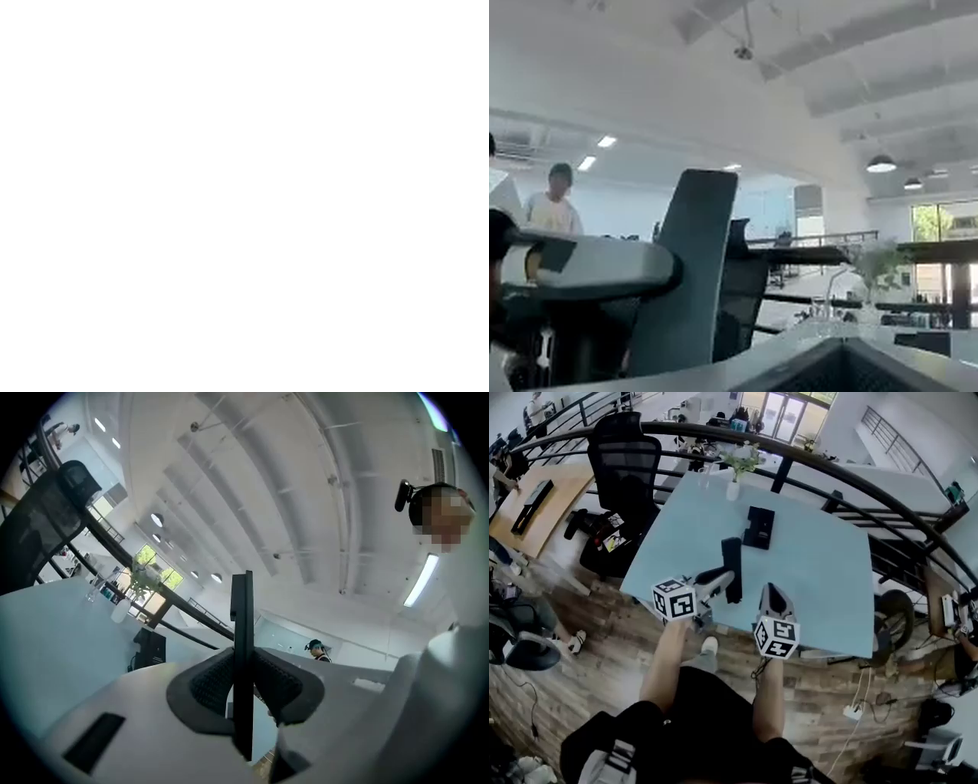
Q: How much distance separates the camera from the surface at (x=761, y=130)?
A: 15.5 feet
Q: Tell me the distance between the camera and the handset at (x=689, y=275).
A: 0.5 feet
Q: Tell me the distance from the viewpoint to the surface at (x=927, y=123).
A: 12.7 feet
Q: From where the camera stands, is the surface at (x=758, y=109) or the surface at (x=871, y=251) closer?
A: The surface at (x=871, y=251)
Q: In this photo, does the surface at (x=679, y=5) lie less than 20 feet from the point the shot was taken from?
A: Yes
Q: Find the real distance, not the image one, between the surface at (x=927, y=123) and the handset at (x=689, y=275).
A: 17.6 feet
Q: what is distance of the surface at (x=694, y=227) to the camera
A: 0.6 feet
